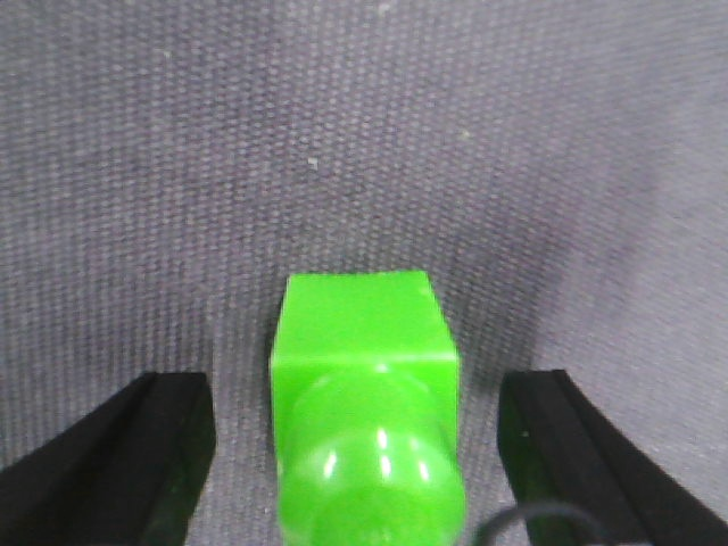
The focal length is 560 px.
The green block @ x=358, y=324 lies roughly 27 millimetres from the fingertips.
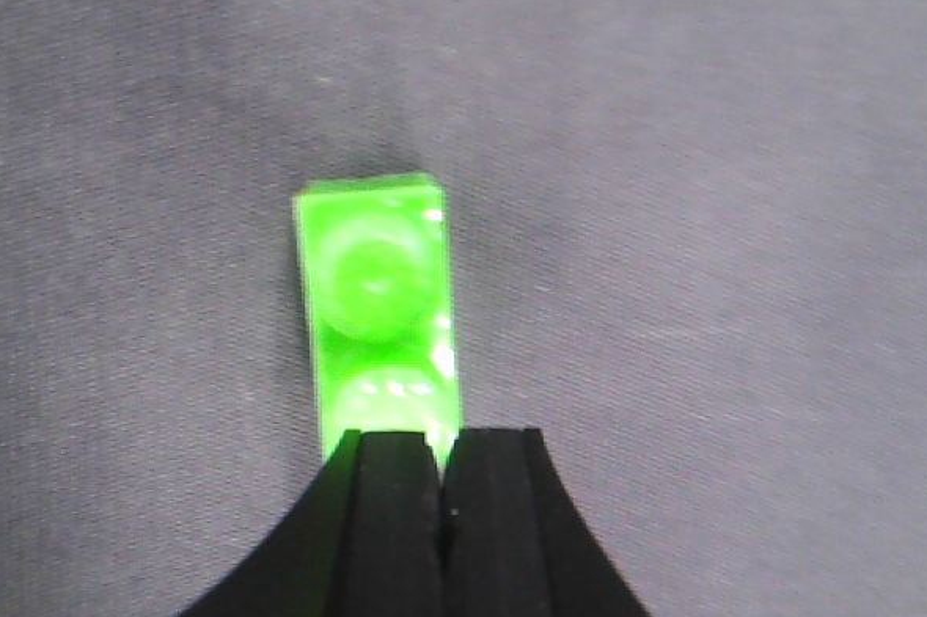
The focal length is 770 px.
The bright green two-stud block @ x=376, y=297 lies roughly 49 millimetres from the fingertips.
